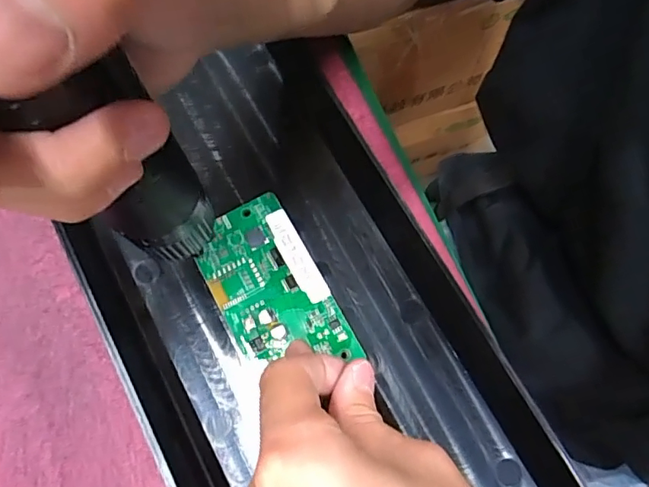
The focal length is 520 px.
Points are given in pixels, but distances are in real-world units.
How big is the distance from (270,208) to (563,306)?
232mm

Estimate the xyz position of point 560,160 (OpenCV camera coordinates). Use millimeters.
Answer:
(152, -53, 323)

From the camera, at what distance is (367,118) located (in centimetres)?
27.9

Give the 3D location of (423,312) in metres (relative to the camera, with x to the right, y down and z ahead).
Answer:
(0.048, 0.033, 0.246)

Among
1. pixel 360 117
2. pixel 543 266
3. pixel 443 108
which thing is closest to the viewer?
pixel 360 117

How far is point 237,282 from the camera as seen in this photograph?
0.245 meters

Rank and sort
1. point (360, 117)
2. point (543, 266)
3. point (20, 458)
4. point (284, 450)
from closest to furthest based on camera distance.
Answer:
point (284, 450) < point (20, 458) < point (360, 117) < point (543, 266)

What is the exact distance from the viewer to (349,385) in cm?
19.3

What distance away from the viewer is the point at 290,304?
0.240m

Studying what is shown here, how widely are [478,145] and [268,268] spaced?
0.841 m

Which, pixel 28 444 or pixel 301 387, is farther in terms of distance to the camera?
pixel 28 444

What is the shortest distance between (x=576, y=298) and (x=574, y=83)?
14.7 centimetres

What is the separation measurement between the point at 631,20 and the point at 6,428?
366 mm

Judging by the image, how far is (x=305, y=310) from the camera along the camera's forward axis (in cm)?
23.9

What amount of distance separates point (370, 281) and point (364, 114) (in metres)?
0.093

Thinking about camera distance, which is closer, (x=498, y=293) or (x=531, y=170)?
(x=531, y=170)

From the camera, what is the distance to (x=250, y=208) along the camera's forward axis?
256 mm

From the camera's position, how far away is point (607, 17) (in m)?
0.268

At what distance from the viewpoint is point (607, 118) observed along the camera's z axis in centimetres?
29.6

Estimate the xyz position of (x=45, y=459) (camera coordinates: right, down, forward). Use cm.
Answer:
(-12.2, 9.5, 23.6)

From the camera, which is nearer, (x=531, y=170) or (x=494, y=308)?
(x=531, y=170)

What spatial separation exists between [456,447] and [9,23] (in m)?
0.218

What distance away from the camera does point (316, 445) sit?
0.455 feet
